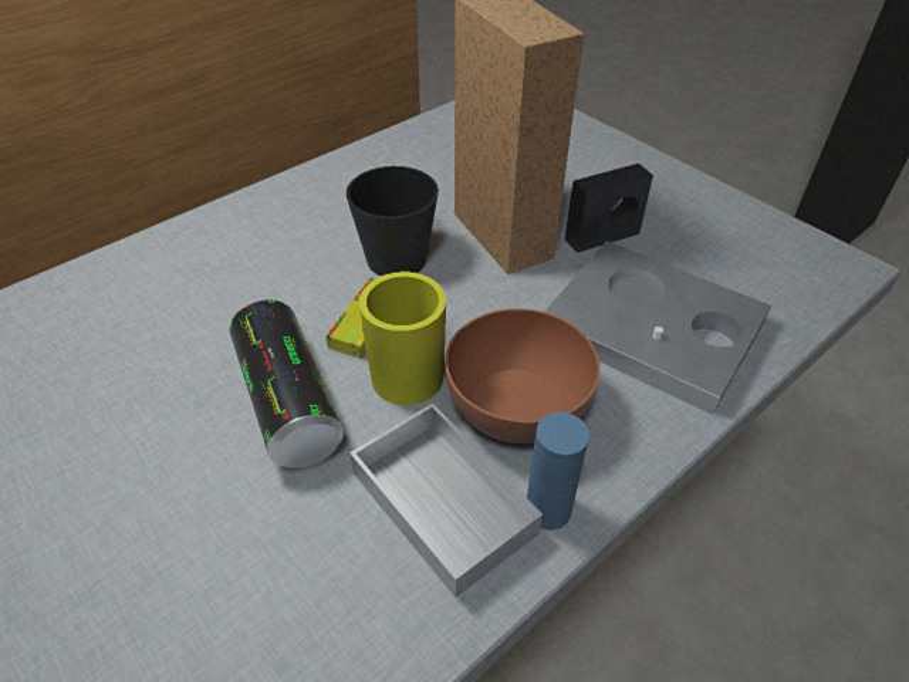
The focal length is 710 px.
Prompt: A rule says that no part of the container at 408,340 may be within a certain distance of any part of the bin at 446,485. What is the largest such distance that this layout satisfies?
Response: 22mm.

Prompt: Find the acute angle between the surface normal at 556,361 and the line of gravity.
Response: 58 degrees.

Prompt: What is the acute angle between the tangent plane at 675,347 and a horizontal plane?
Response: 0 degrees.

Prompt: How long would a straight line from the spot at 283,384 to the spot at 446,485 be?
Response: 133mm.

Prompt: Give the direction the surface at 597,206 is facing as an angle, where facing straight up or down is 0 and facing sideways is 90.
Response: 90 degrees.

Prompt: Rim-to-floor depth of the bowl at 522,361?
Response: 48mm.

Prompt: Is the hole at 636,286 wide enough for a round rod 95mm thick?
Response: No.

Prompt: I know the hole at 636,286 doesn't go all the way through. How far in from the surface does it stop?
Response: 7mm.

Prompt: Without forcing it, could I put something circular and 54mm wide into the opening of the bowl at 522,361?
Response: Yes.

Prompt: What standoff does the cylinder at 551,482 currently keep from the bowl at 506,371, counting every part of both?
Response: 20mm.

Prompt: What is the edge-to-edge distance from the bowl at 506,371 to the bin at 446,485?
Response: 9mm.

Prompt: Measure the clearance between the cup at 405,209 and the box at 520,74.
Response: 41mm.

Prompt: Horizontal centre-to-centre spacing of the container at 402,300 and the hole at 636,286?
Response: 214mm.

